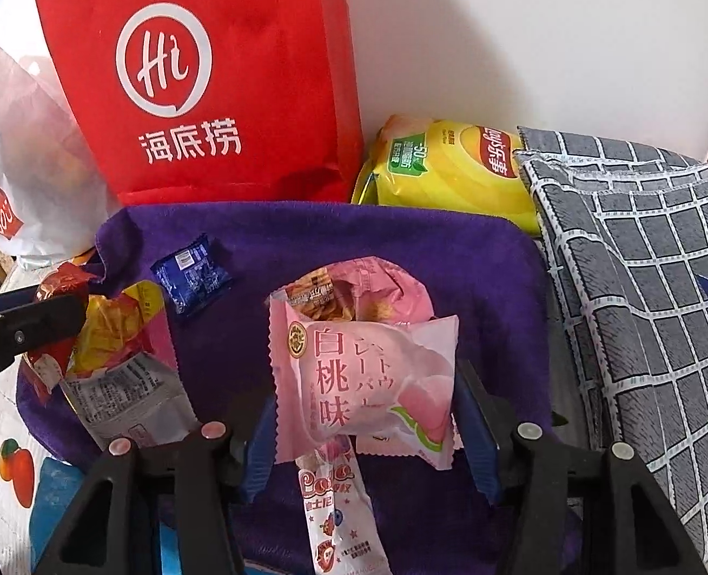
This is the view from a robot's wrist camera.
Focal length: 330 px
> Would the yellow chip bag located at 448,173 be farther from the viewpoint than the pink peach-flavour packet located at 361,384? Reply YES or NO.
YES
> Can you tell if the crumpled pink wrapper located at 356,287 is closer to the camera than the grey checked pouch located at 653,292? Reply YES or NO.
YES
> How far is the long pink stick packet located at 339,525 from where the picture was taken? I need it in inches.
3.8 inches
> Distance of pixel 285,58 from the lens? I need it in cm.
14.7 centimetres
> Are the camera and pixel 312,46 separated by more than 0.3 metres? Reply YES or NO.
NO
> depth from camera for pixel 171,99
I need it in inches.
6.8 inches
